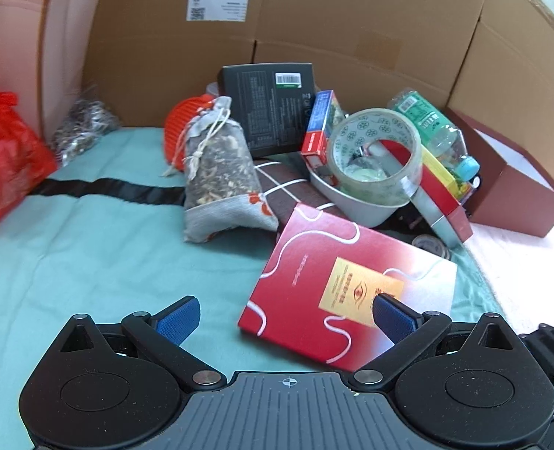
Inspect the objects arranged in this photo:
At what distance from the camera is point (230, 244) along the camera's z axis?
9.27 inches

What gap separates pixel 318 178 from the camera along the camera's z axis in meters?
0.252

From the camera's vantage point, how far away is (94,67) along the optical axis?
0.307m

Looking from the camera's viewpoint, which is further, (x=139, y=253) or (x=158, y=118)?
(x=158, y=118)

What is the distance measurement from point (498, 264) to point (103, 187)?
1.600 feet

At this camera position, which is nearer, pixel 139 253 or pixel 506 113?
pixel 139 253

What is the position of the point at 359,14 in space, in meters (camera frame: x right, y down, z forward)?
(0.111, -0.297, 0.292)

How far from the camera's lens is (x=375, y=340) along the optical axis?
0.158 m

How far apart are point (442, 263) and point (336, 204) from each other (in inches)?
4.34

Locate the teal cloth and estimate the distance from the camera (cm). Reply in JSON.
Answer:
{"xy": [92, 246], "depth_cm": 20.2}

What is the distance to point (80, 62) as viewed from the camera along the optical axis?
25.8 cm

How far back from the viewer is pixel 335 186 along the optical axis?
25.6 centimetres

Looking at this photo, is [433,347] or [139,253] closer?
[433,347]

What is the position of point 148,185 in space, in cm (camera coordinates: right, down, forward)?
(-14.0, -4.3, 27.6)

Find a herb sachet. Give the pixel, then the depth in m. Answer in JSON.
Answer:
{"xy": [217, 169], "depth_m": 0.216}

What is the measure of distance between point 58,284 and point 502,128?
724 mm

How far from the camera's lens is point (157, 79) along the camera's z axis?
34.3 cm

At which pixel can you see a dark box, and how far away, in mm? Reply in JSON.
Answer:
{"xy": [269, 106], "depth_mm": 270}

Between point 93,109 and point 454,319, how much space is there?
539mm

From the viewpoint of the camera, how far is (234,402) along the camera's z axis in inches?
2.02
